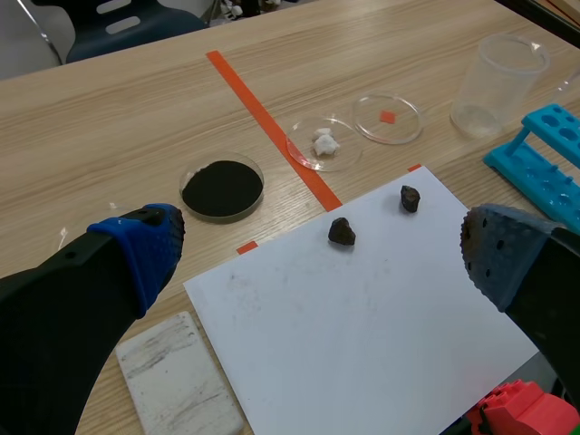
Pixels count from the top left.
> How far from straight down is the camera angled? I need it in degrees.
~34°
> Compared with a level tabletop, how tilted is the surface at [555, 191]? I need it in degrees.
~2°
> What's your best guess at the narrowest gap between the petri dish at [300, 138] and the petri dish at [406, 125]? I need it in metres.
~0.011 m
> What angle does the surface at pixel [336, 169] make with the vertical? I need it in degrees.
~90°
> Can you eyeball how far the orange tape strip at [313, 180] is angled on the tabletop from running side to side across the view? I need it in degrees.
~60°
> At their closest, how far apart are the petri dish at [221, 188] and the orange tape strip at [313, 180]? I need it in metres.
~0.034 m
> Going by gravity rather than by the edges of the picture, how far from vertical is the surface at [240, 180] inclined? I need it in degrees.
~88°
